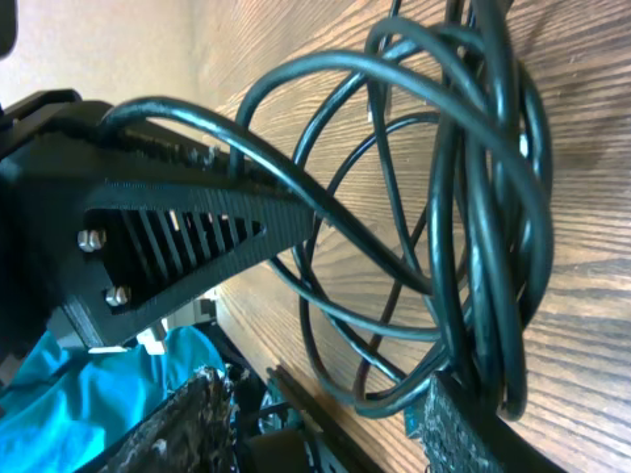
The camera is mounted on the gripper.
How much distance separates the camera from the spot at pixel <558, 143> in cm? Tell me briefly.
Somewhere near 18.1 centimeters.

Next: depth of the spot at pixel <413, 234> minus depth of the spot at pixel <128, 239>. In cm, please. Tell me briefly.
I'd say 13.9 centimeters.

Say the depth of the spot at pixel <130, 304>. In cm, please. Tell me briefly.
Approximately 13.4 centimeters.

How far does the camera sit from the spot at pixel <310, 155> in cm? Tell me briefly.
About 41.1 centimeters.

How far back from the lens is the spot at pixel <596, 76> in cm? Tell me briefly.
It's 16.4 centimeters away.

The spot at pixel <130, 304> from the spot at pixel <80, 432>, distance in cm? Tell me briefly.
Approximately 93.5 centimeters.

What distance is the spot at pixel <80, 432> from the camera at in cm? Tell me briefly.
Maybe 87.9 centimeters.

